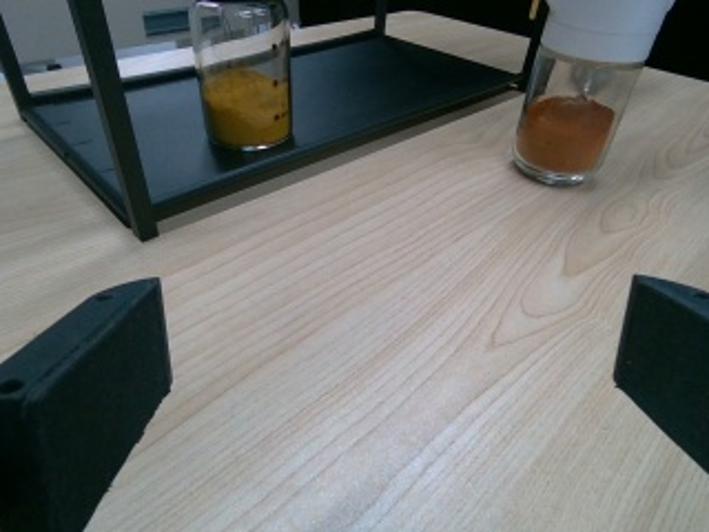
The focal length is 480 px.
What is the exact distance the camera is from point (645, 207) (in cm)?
31.6

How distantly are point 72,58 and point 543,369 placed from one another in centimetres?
168.0

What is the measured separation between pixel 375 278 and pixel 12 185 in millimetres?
232

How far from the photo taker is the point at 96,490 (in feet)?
0.22

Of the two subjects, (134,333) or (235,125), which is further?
(235,125)

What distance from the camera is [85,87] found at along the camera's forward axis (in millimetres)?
372

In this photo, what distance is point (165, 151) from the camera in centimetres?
31.1

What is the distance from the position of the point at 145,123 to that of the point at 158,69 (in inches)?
5.83

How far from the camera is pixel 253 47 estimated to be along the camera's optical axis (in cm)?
28.3

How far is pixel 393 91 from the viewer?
0.42 m

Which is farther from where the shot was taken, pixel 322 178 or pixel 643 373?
pixel 322 178

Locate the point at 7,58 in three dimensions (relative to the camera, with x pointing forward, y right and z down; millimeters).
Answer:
(327, -243, -145)

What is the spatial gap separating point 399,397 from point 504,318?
0.07m

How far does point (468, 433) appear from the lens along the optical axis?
0.584ft

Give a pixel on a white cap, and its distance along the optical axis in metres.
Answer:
[605, 27], 0.259 metres

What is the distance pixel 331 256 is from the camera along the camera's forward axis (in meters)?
0.25

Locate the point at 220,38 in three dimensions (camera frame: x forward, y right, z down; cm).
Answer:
(27.8, -7.8, -13.3)

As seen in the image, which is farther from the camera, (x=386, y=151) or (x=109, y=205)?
(x=386, y=151)
